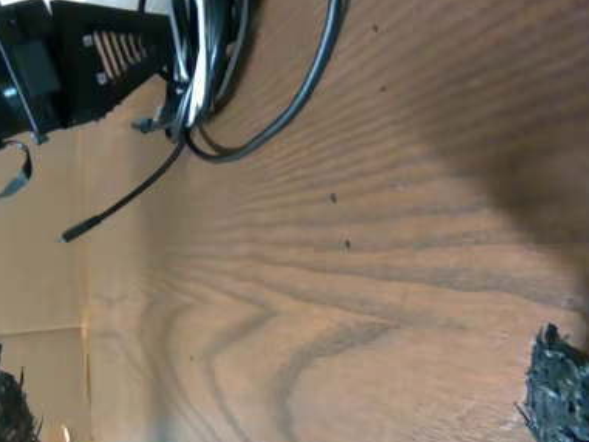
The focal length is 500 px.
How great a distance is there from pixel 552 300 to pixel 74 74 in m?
0.252

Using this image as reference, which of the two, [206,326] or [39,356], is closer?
[206,326]

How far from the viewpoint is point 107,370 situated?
693 millimetres

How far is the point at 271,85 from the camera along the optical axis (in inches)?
8.64

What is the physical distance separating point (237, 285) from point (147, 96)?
246 millimetres

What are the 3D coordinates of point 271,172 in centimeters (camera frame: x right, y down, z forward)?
(-1.0, -2.1, 22.1)

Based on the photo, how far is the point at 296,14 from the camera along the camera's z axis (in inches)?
7.82

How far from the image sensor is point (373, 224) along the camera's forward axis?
15.8cm

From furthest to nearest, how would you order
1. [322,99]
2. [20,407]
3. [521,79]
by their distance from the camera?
[322,99], [521,79], [20,407]

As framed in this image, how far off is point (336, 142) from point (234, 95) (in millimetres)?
101

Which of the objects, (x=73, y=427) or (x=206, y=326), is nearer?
(x=206, y=326)

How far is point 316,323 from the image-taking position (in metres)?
0.190

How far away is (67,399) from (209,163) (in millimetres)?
788

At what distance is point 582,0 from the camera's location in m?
0.100

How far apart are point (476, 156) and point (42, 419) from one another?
3.171 feet

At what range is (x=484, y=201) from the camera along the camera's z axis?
121mm

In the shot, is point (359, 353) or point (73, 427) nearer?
point (359, 353)

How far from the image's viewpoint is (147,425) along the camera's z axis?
18.18 inches

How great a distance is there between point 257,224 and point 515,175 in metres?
0.139

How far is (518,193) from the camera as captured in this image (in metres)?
0.113

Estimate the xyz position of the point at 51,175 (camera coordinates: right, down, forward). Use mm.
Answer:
(-452, -85, 903)

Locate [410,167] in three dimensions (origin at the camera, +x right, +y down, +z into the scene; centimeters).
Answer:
(3.2, -1.5, 14.3)

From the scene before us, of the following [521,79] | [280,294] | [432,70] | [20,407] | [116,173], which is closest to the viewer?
[20,407]
